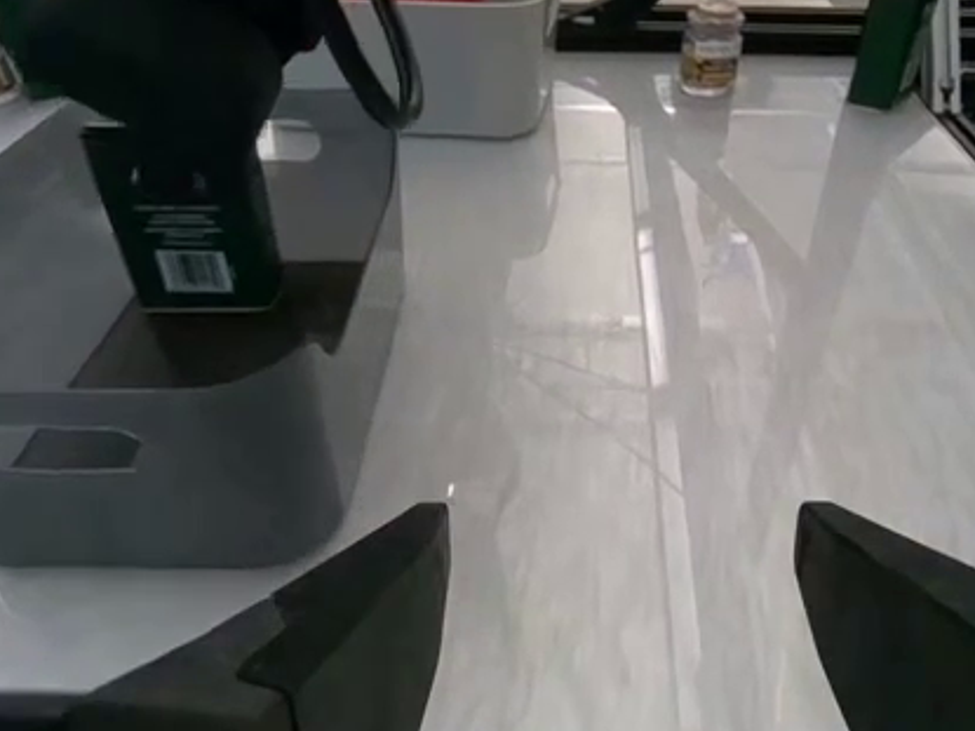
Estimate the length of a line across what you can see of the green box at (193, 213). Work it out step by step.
True size ≈ 6.1 cm
Edge pixels: (114, 229), (266, 199)
Apparent size = √((266 − 114)² + (229 − 199)²) = 155 px
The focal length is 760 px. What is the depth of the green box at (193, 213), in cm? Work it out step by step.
Distance = focal length × true size ÷ apparent size = 760 × 6.1 ÷ 155 = 29.9 cm
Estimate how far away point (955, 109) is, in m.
0.529
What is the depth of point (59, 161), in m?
0.290
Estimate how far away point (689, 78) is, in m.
0.536
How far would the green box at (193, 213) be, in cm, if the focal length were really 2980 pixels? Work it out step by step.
Distance = focal length × true size ÷ apparent size = 2980 × 6.1 ÷ 155 = 117.3 cm
